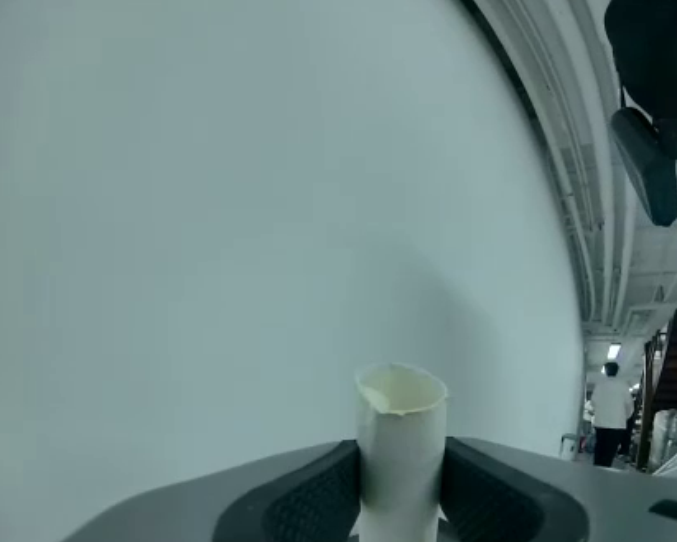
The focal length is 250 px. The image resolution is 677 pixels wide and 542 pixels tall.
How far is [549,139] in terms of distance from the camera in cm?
98.6

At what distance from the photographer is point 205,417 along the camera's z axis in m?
0.118

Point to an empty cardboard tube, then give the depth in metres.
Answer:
(402,450), 0.071 metres

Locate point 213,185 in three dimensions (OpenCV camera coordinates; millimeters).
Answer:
(-75, -52, 148)

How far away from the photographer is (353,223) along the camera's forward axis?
20.2 cm

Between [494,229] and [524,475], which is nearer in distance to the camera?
[524,475]

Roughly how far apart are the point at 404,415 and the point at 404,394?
0.056 ft

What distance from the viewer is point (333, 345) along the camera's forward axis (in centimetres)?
17.2

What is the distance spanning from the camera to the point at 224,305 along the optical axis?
5.48 inches

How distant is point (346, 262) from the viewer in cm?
19.2

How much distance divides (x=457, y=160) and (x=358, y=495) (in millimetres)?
398

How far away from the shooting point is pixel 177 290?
0.127 metres

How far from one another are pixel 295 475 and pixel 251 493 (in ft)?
0.048

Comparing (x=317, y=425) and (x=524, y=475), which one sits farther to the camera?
(x=317, y=425)

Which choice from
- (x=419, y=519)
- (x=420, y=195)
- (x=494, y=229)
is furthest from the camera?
(x=494, y=229)

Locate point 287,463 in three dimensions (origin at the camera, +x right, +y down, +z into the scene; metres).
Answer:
(-0.020, 0.061, 0.066)

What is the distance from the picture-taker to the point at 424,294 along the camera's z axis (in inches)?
9.42

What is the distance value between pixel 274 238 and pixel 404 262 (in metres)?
0.122
